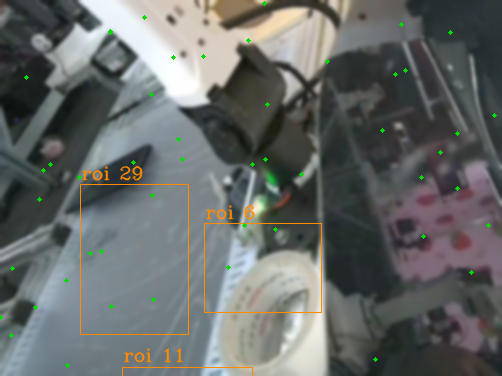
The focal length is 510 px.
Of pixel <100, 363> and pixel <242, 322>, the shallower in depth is pixel <242, 322>.
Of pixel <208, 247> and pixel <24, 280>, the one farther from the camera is pixel <24, 280>.
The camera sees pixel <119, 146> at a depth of 96 cm.
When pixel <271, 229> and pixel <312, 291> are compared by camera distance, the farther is pixel <271, 229>.
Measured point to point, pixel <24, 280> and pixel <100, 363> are 33 cm apart.
